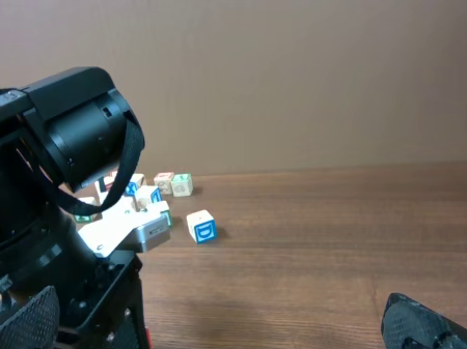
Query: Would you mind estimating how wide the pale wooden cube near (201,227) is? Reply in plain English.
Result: I'd say 3.6 centimetres.
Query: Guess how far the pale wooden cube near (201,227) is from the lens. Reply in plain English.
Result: Around 45.0 centimetres.
